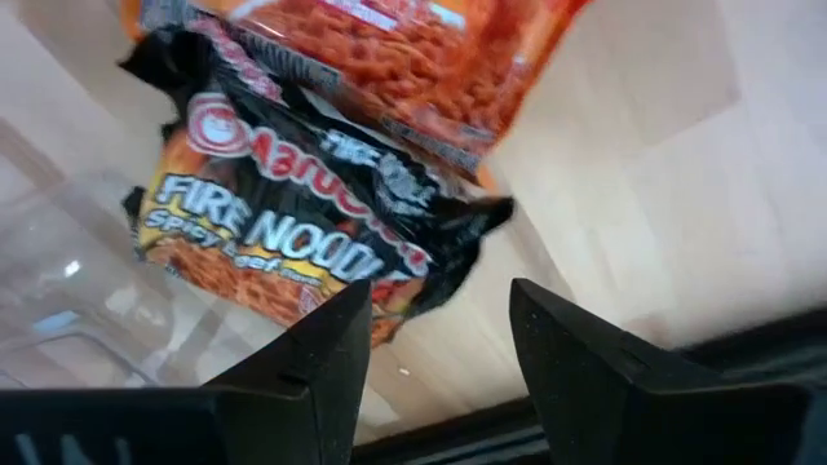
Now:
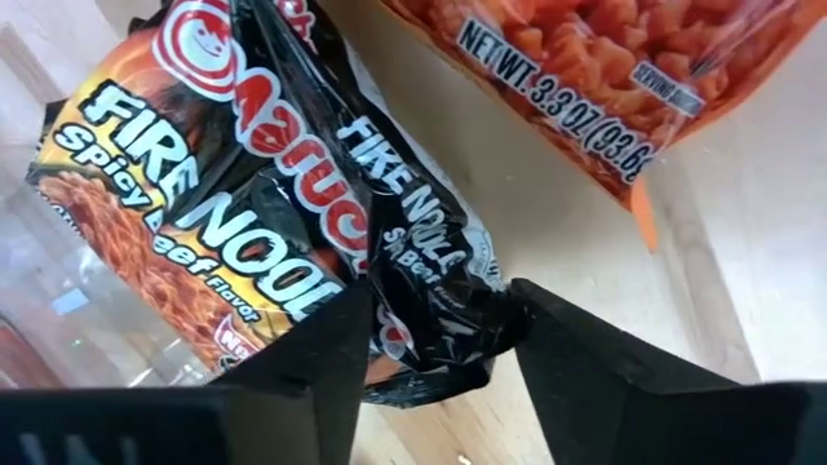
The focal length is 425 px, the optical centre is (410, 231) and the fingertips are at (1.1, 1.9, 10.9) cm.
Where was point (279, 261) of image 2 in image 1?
[320, 240]
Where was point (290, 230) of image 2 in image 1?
[318, 218]
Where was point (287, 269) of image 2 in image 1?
[327, 243]
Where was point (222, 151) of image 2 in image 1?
[254, 186]
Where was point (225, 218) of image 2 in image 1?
[273, 227]
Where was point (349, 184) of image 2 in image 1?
[339, 175]
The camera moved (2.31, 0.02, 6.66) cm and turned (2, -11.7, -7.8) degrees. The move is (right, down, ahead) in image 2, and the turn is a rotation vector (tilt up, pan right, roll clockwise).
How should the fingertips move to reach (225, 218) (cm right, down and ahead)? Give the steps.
In image 1: (273, 227)
Lens distortion: small
With the camera's turn undone = (273, 227) rotated by (-2, 11.7, 7.8) degrees = (365, 230)
Parallax in x = 365 - 225 = 140 px
Pixels from centre = 365 - 410 = -45 px
Depth = (focal length * move right - pixels from centre * move ahead) / parallax = (425 * 2.31 - (-45) * 6.66) / 140 = (981.75 - (-299.7)) / 140 = 1281.45 / 140 = 9.2 cm
Right of the camera = (x - centre x) * depth / focal length = (225 - 410) * 9.2 / 425 = -4.0 cm
Down from the camera = (y - centre y) * depth / focal length = (218 - 231) * 9.2 / 425 = -0.3 cm
Offset = (right, down, depth) - fingertips = (-4.0, -0.3, 9.2) - (1.1, 1.9, 10.9) = (-5.1, -2.2, -1.7) cm
Between the fingers? no
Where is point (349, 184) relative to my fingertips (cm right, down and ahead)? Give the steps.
In image 1: (339, 175)
Lens distortion: small
With the camera's turn undone = (339, 175) rotated by (-2, 11.7, 7.8) degrees = (433, 187)
Parallax in x = 433 - 349 = 84 px
Pixels from centre = 433 - 410 = 23 px
Depth = (focal length * move right - pixels from centre * move ahead) / parallax = (425 * 2.31 - 23 * 6.66) / 84 = (981.75 - 153.18) / 84 = 828.57 / 84 = 9.9 cm
Right of the camera = (x - centre x) * depth / focal length = (349 - 410) * 9.9 / 425 = -1.4 cm
Down from the camera = (y - centre y) * depth / focal length = (184 - 231) * 9.9 / 425 = -1.1 cm
Offset = (right, down, depth) - fingertips = (-1.4, -1.1, 9.9) - (1.1, 1.9, 10.9) = (-2.5, -3.0, -1.0) cm
Between the fingers? no
